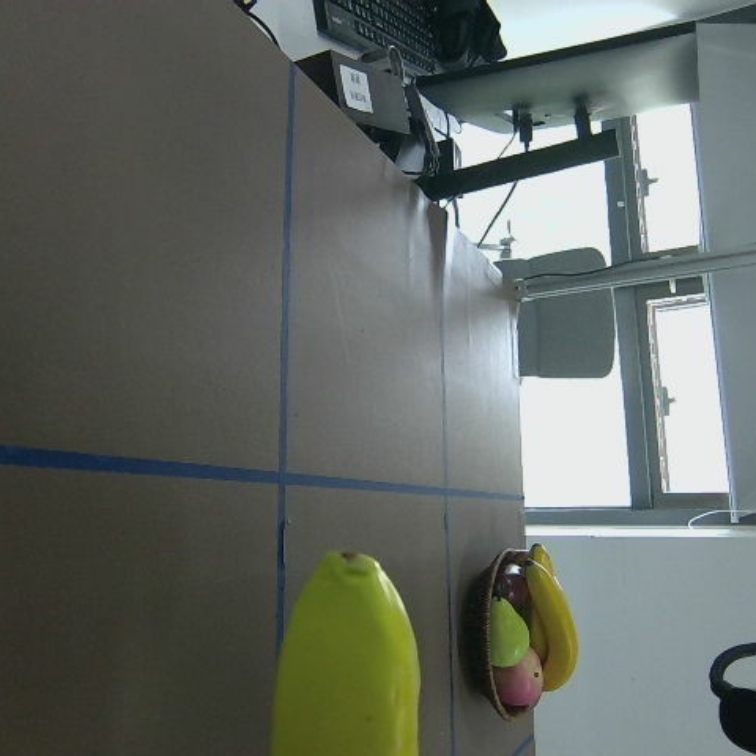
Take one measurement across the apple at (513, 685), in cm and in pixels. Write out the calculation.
Actual span ≈ 6.6 cm
Edge pixels: (497, 694), (540, 672)
Apparent span = √((540 - 497)² + (694 - 672)²) = 48 px
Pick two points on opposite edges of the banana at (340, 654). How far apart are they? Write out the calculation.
Actual span ≈ 3.0 cm
Edge pixels: (281, 653), (416, 656)
Apparent span = √((416 - 281)² + (656 - 653)²) = 135 px
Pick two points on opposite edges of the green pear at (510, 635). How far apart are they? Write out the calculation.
Actual span ≈ 7.9 cm
Edge pixels: (510, 604), (510, 665)
Apparent span = 665 - 604 = 61 px
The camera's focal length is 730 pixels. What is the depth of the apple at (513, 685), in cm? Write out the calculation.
Depth = focal length · actual span / apparent span = 730 · 6.6 / 48 = 100.4 cm
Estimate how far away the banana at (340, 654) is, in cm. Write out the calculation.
Depth = focal length · actual span / apparent span = 730 · 3.0 / 135 = 16.2 cm
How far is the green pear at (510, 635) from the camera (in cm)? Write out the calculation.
Depth = focal length · actual span / apparent span = 730 · 7.9 / 61 = 94.5 cm
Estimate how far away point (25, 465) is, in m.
0.40
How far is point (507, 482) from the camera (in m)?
1.23
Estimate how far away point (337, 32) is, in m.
1.01
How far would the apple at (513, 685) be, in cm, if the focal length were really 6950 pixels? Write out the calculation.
Depth = focal length · actual span / apparent span = 6950 · 6.6 / 48 = 955.6 cm
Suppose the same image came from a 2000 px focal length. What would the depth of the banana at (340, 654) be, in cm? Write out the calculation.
Depth = focal length · actual span / apparent span = 2000 · 3.0 / 135 = 44.4 cm
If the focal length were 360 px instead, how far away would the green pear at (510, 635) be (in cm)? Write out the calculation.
Depth = focal length · actual span / apparent span = 360 · 7.9 / 61 = 46.6 cm
